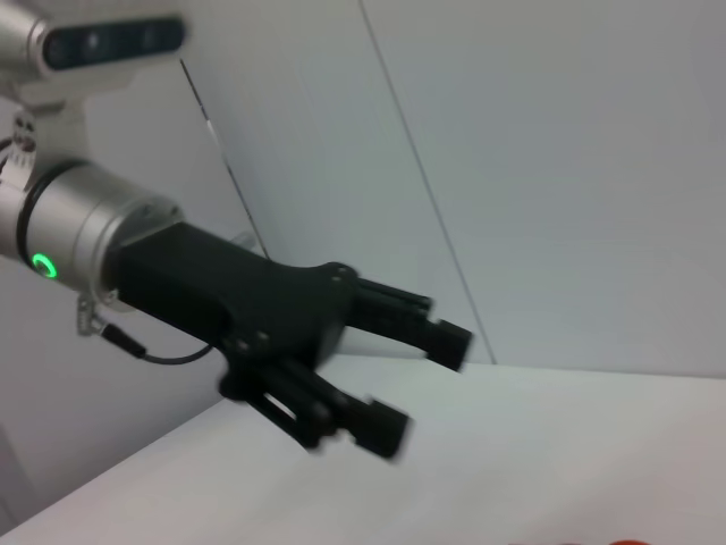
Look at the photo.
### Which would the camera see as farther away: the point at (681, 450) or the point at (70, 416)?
The point at (70, 416).

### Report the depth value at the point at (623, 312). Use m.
0.560 meters.

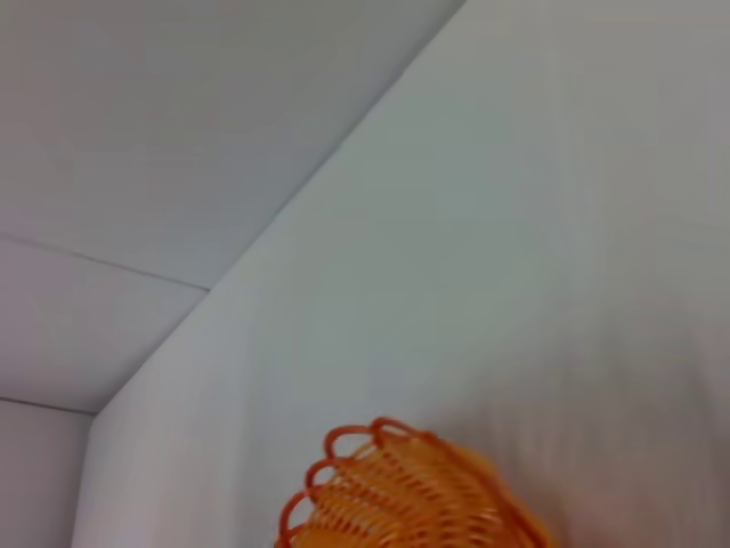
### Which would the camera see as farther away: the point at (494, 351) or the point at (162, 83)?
The point at (162, 83).

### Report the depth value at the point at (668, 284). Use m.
0.227 meters.

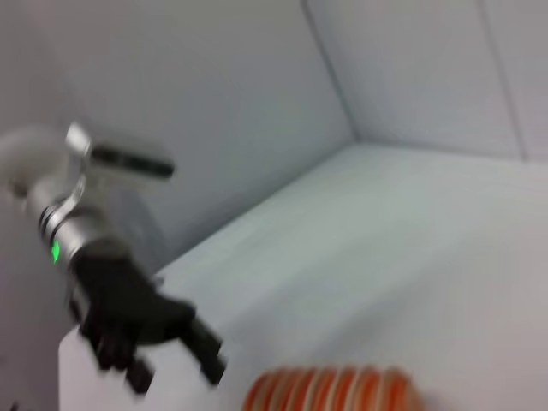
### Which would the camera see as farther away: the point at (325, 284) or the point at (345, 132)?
The point at (345, 132).

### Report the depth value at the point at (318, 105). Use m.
0.999 meters.

